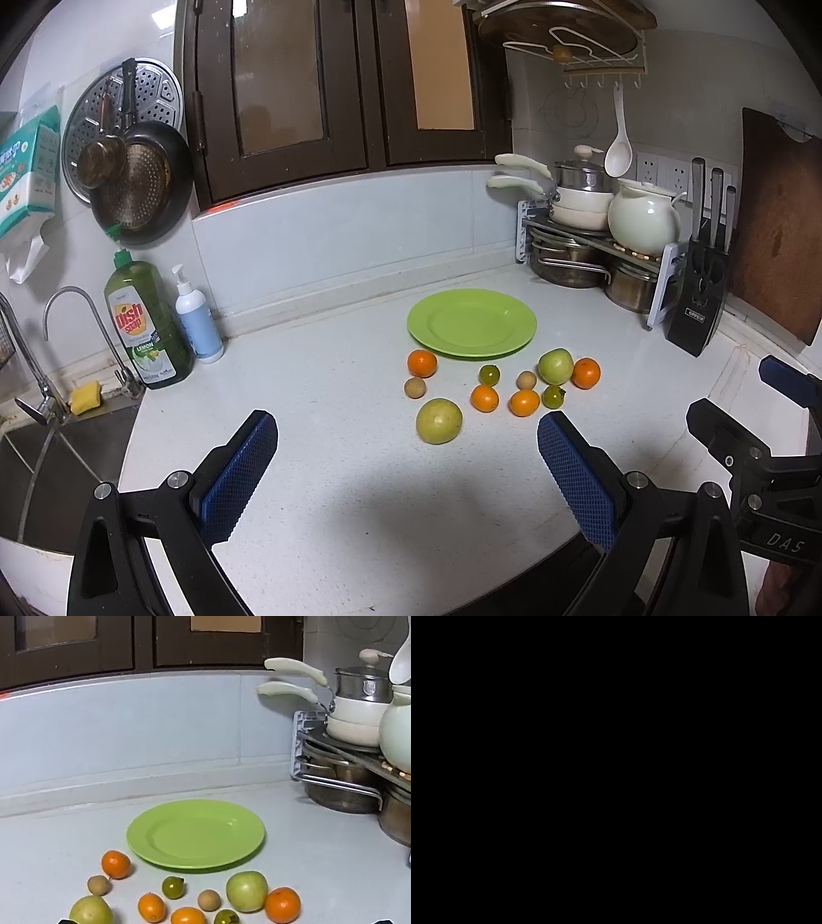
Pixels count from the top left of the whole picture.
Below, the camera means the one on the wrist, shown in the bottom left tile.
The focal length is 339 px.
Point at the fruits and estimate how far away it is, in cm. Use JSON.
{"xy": [188, 920], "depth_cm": 35.0}
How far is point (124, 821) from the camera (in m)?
0.607
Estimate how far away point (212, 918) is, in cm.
38.4
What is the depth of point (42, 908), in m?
0.386
